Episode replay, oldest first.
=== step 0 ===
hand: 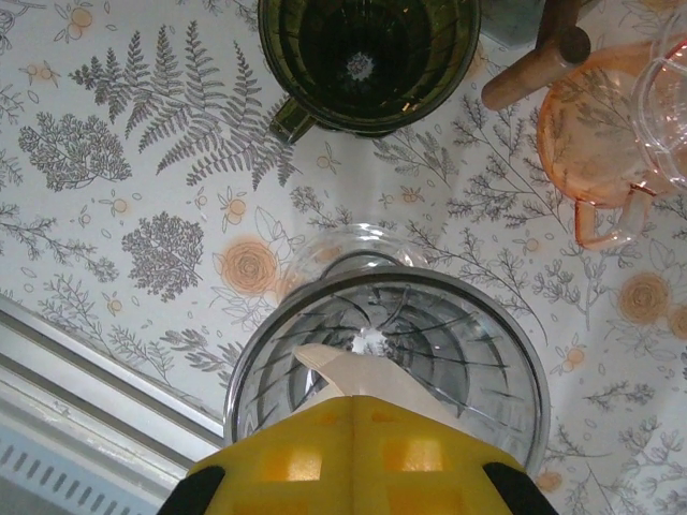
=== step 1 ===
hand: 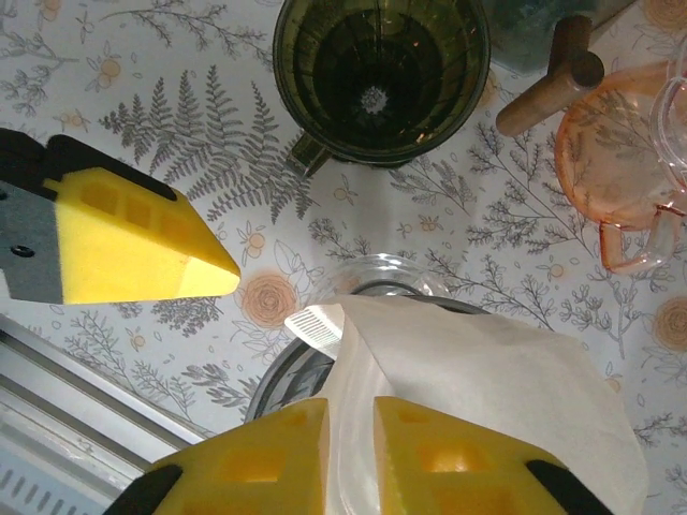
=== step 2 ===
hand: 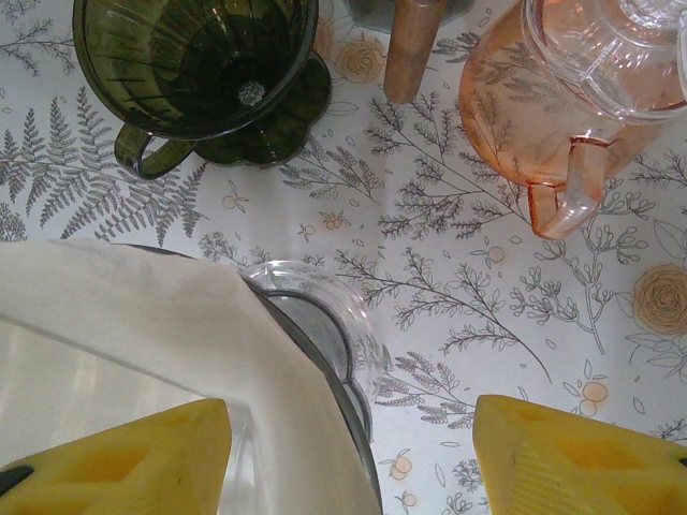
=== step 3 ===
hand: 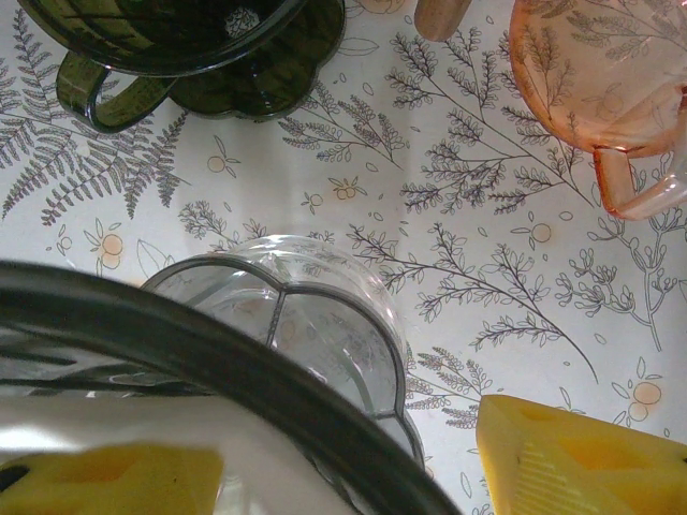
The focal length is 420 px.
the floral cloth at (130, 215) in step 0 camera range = 11.4 in.
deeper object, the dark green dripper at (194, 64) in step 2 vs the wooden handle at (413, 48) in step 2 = The dark green dripper.
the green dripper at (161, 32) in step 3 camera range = 6.4 in.
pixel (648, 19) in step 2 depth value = 5.7 in.
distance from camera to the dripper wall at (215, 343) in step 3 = 2.1 in.
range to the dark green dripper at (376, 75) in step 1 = 10.9 in.
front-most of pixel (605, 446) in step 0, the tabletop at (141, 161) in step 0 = The tabletop at (141, 161) in step 0.
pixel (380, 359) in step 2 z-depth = 9.6 in.
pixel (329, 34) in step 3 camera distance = 7.6 in.
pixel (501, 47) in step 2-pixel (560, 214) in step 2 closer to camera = Pixel (560, 214) in step 2.
